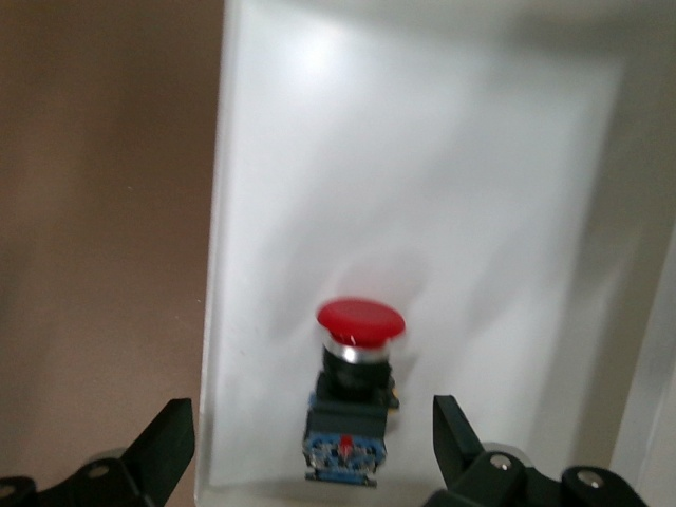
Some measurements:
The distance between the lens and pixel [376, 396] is 27.5 centimeters.
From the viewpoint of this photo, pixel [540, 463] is 31.7 centimeters away.
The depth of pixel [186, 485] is 34.6 centimeters.
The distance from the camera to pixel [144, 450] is 11.4 centimeters.
